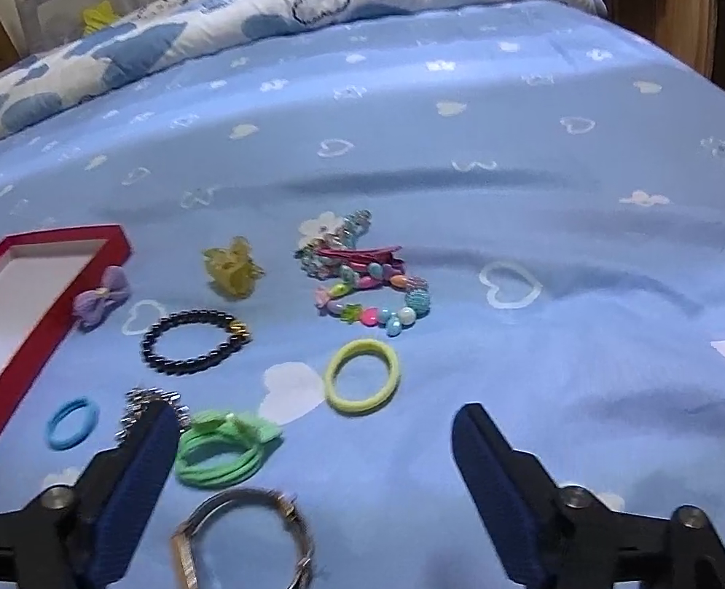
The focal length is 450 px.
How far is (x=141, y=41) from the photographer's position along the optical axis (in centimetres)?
87.6

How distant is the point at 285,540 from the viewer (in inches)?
6.54

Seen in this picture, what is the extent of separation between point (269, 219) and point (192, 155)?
207mm

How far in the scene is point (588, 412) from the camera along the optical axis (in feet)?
0.582

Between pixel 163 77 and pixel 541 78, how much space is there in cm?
77.7

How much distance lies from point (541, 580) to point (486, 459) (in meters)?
0.033

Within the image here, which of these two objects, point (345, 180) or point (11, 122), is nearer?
point (345, 180)

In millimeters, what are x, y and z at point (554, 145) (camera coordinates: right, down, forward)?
(176, -132, 363)

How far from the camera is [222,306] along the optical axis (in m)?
0.292

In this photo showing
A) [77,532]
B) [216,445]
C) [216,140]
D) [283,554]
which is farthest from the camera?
[216,140]

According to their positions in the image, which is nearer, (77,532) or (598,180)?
(77,532)

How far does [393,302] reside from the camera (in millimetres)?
267

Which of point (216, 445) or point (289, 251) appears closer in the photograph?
point (216, 445)

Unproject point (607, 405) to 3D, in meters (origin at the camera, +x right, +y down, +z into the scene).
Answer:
(0.112, 0.050, 0.177)

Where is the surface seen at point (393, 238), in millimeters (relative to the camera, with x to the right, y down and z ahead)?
(22, -39, 310)

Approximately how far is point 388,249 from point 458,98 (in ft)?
0.945

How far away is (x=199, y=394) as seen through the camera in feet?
0.769

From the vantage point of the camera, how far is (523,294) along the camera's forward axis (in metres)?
0.249

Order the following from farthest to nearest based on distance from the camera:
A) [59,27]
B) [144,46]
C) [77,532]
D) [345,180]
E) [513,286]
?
[59,27], [144,46], [345,180], [513,286], [77,532]

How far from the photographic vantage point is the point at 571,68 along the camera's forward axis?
0.500 metres

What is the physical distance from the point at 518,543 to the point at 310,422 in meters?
0.149

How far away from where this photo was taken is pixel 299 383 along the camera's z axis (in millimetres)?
228

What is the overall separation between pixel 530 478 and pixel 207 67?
96.0cm
